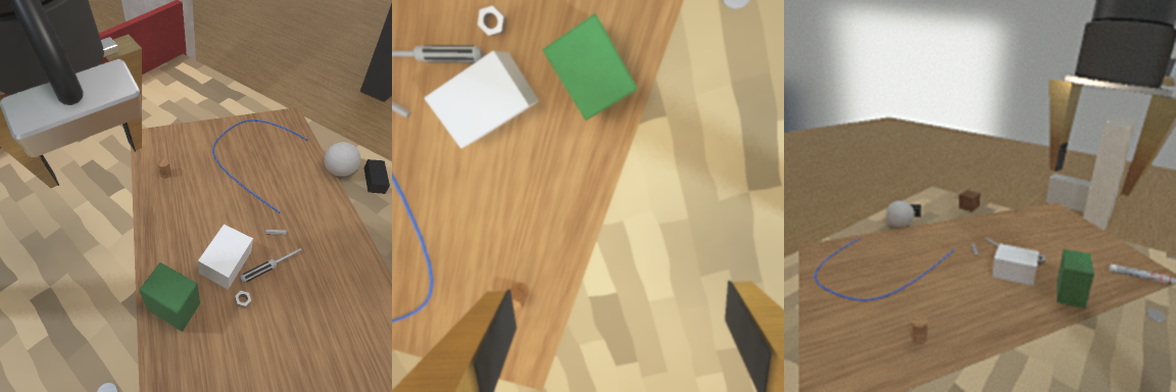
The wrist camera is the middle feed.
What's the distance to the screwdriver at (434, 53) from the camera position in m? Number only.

0.31

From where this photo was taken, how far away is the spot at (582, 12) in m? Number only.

0.29

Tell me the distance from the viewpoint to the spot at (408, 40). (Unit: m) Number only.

0.32

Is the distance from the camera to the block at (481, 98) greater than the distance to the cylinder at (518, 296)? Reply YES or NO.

NO.

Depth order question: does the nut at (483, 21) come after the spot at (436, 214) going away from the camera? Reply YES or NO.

NO.

